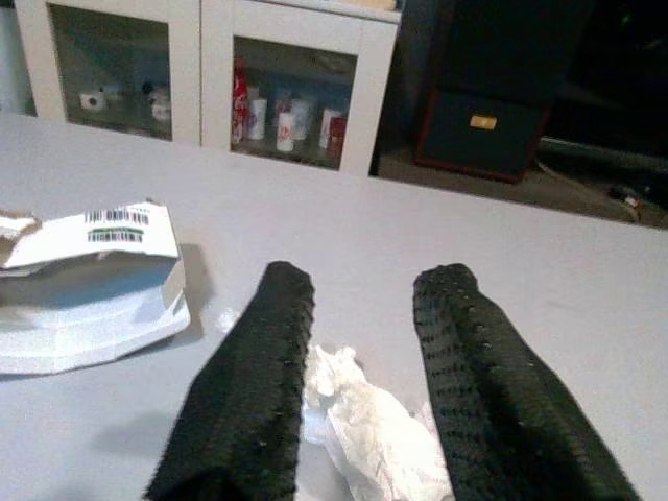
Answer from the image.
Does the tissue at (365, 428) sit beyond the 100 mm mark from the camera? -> yes
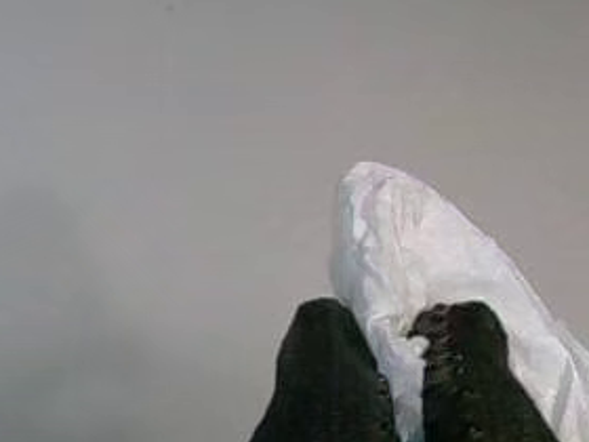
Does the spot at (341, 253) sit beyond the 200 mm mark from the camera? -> no
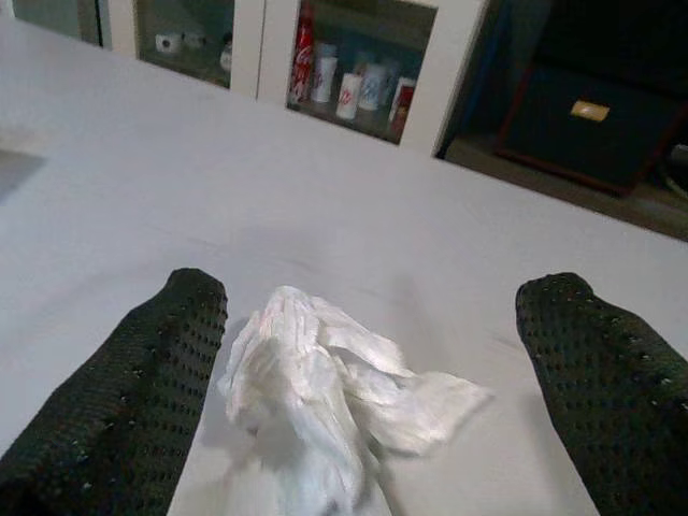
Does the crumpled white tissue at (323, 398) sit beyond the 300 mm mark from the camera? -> no
